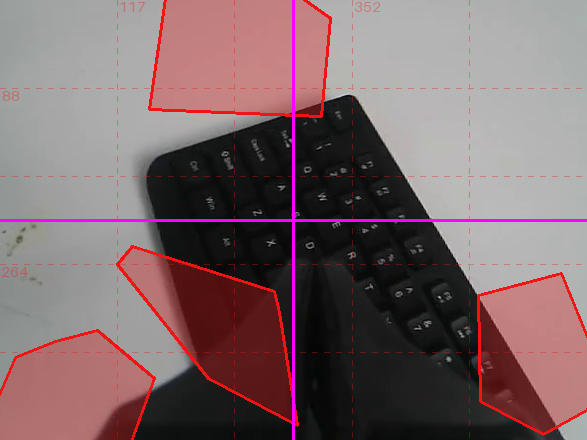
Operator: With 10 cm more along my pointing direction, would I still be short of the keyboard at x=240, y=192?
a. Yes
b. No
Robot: a
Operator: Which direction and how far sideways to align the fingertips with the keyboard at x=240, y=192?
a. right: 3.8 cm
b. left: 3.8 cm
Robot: b
